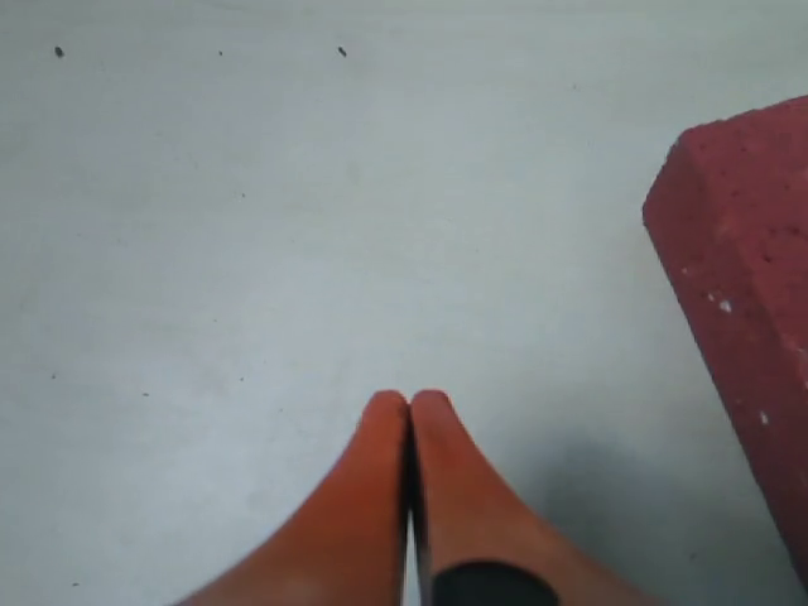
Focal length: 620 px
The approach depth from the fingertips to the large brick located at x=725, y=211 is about 34mm.
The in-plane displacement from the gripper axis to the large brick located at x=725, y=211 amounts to 70mm to the right and 36mm up.
